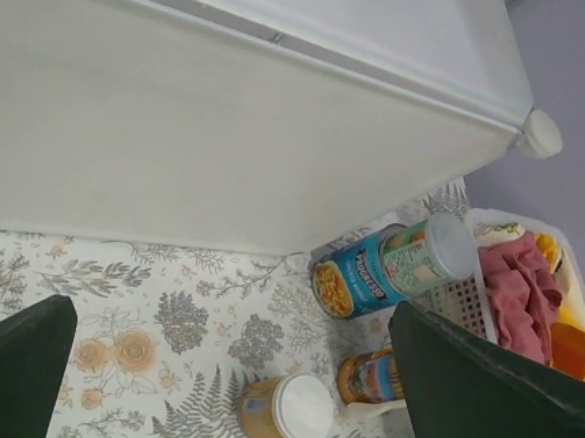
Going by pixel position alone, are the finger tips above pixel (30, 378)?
Yes.
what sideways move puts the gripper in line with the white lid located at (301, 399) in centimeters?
Right: 6.0 cm.
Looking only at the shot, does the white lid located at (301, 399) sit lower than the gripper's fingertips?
Yes.
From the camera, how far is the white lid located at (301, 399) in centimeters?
48.4 cm.
